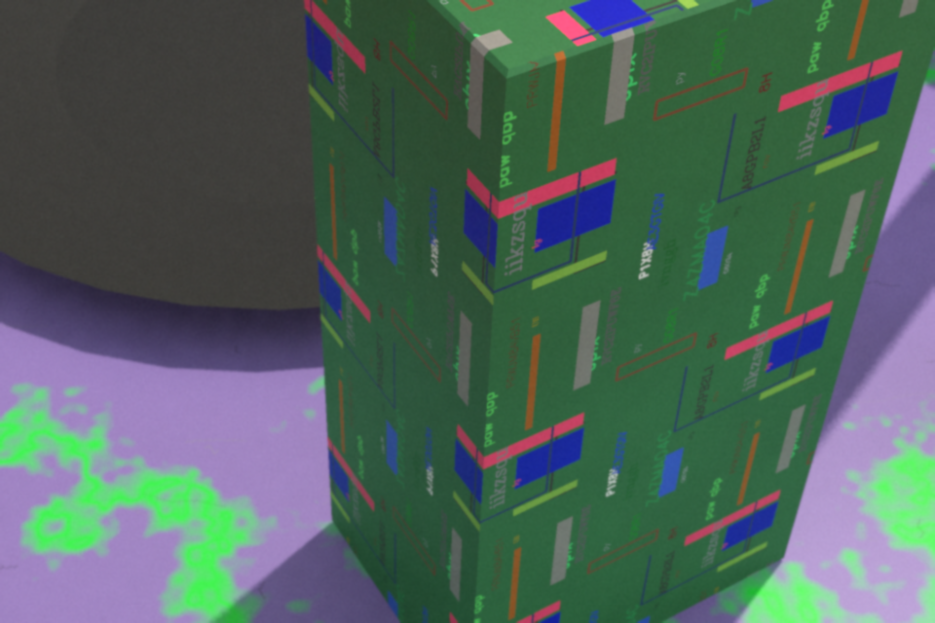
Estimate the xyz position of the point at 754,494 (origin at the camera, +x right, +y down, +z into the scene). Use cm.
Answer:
(6.3, 4.0, 33.6)

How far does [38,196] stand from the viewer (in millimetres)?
435

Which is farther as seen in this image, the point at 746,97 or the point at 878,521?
the point at 878,521

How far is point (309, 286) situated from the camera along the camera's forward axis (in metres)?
0.407

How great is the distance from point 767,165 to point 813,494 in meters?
0.146

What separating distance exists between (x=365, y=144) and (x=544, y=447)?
2.50 inches

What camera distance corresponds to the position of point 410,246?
0.265 metres

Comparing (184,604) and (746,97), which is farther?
(184,604)

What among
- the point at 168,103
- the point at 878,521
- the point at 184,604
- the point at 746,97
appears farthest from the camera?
the point at 168,103

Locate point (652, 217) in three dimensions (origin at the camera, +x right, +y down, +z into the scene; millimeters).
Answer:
(30, -15, 251)

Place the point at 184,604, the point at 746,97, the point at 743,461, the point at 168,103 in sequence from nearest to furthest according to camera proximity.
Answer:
1. the point at 746,97
2. the point at 743,461
3. the point at 184,604
4. the point at 168,103

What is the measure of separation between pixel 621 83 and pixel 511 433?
72 mm

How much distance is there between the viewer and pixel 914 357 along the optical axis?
0.417m

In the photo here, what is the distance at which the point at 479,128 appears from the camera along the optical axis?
22.5 cm

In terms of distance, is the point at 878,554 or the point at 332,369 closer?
the point at 332,369

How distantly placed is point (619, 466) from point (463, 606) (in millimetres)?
44

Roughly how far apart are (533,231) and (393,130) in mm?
33

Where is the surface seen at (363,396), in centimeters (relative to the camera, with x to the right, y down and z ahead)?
(-2.1, 1.8, 31.6)

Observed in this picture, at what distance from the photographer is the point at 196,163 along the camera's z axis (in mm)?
460

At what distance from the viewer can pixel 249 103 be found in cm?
48.2

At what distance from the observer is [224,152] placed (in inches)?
18.28

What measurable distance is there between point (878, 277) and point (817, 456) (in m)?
0.073

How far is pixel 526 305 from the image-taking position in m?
0.248
